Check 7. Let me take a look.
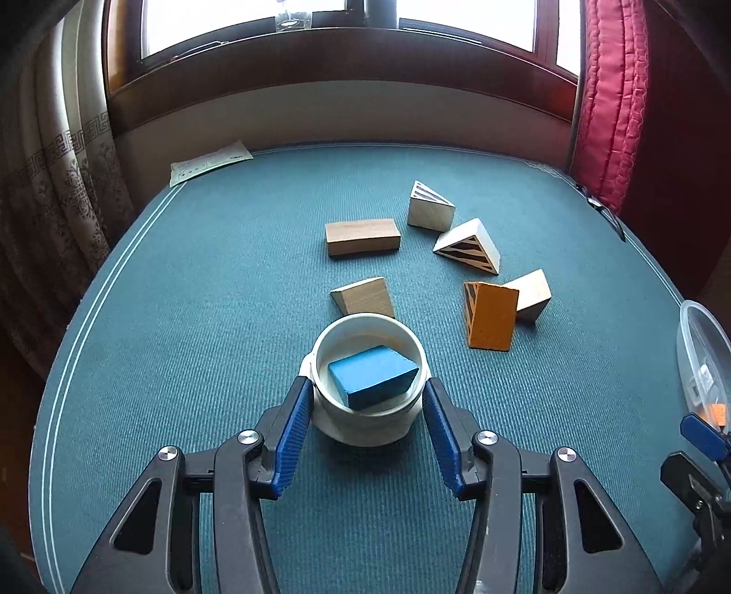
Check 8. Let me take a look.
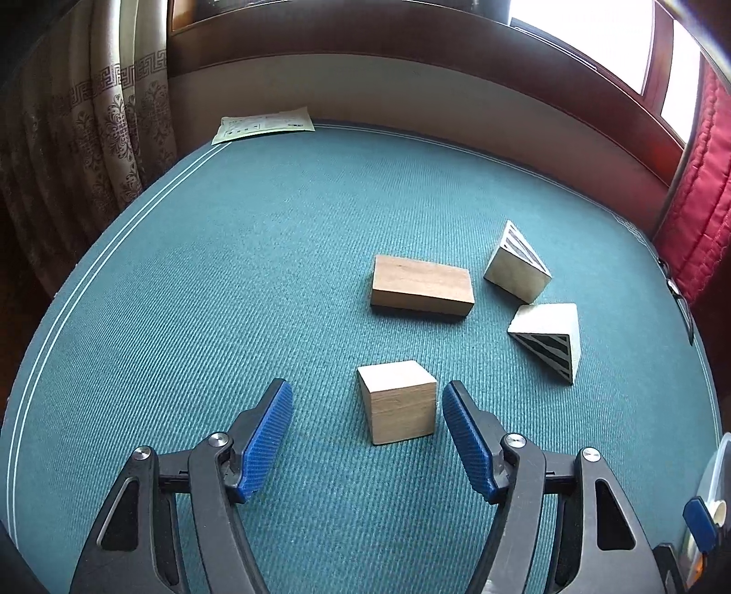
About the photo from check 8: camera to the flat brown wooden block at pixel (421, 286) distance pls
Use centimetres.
Relative to the camera, the flat brown wooden block at pixel (421, 286) sits at a depth of 15cm.
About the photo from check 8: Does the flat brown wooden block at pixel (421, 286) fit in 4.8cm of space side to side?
yes
